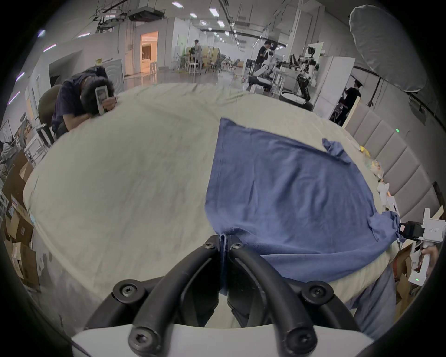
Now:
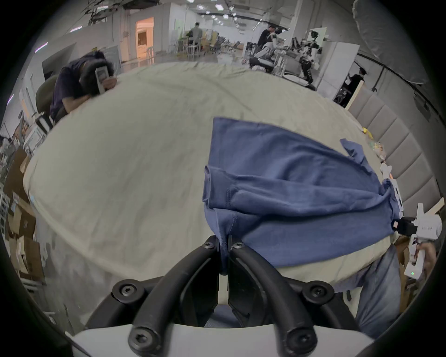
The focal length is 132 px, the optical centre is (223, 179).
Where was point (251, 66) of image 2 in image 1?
[250, 85]
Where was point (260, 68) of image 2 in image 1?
[259, 87]
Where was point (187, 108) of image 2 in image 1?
[182, 143]
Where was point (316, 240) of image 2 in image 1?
hidden
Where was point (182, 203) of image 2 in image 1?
[175, 251]
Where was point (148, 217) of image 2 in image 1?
[145, 261]
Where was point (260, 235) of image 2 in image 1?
hidden
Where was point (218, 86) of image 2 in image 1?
[215, 115]
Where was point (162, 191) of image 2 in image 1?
[158, 237]
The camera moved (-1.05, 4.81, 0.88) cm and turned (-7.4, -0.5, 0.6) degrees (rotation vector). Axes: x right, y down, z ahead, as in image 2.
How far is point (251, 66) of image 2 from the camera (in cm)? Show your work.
Match in image 1: (250, 85)
Lens distortion: too large to triangulate
Depth by eye ≈ 272.6 cm
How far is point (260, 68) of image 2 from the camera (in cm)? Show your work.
Match in image 1: (259, 87)
Lens distortion: too large to triangulate
Depth by eye ≈ 237.3 cm
